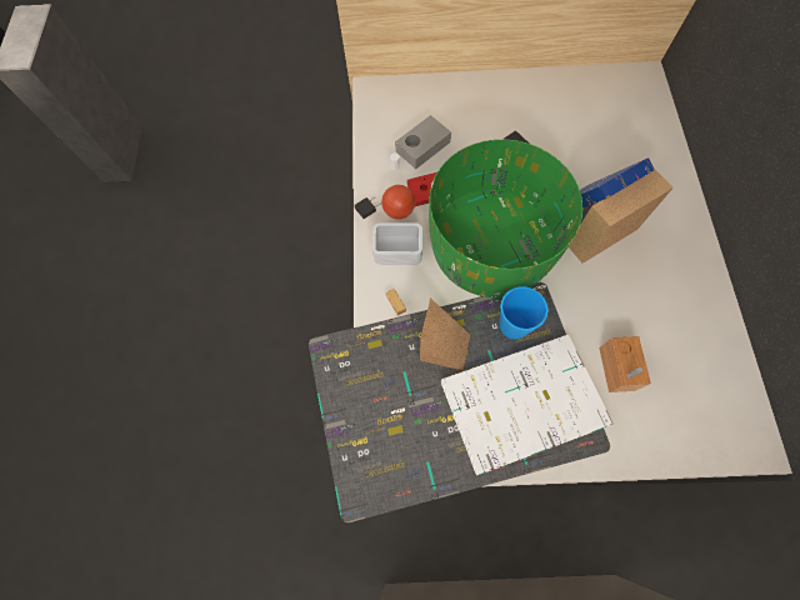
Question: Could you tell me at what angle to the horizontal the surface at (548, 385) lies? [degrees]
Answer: 0

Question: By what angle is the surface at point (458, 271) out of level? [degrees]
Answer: 86

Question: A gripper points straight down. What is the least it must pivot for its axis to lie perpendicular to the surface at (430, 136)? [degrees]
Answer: 1

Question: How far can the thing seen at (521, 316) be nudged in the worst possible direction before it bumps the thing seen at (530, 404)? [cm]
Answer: 2.3

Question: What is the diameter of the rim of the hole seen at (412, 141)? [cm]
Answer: 3.2

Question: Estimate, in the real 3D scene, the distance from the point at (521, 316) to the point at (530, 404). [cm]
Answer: 16.3

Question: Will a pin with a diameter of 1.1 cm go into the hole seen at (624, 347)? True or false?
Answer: True.

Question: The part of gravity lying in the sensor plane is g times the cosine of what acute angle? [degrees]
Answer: 68

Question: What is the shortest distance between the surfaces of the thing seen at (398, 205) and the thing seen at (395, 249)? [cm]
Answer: 2.0

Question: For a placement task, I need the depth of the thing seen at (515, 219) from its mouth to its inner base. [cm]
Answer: 13.9

